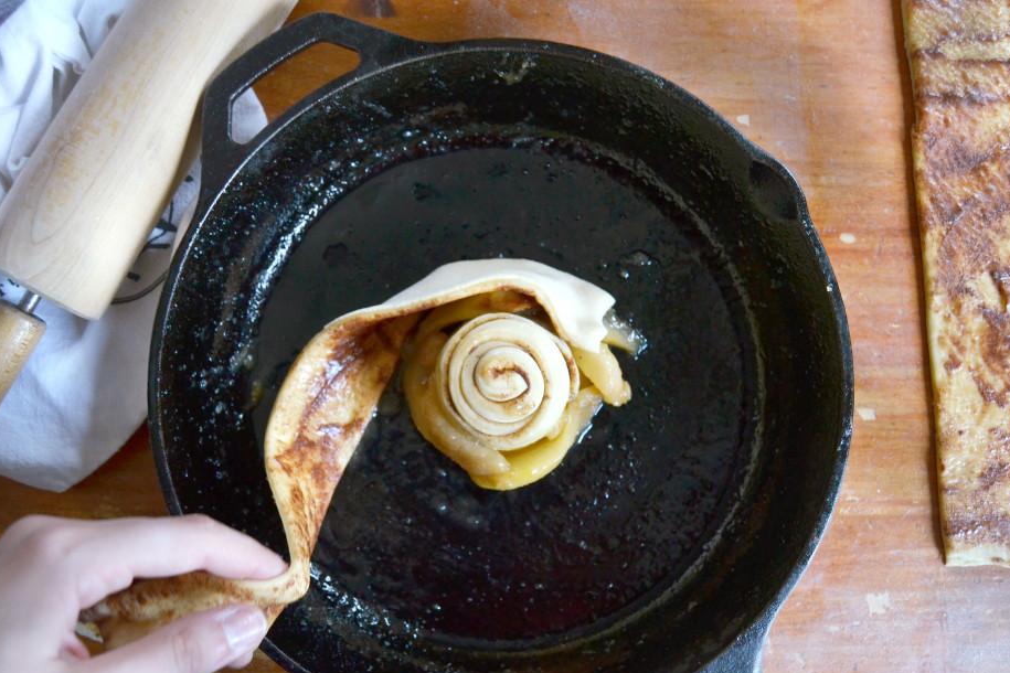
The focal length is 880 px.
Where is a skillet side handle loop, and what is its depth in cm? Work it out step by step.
Position in the image: (265, 62)
Edge pixels: (202, 139), (372, 27)
Size in pixels = √((372 - 202)² + (139 - 27)²) = 204 px
Physical size ≈ 8.3 cm
Distance from the camera = focal length × physical size / size in pixels = 880 × 8.3 / 204 = 35.8 cm
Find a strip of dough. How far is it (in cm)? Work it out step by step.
Position in the image: (339, 426)
Edge pixels: (108, 648), (538, 264)
Size in pixels = √((538 - 108)² + (648 - 264)²) = 577 px
Physical size ≈ 24.6 cm
Distance from the camera = focal length × physical size / size in pixels = 880 × 24.6 / 577 = 37.5 cm
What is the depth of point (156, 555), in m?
0.289
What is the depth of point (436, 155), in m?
0.413
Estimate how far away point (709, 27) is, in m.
0.417
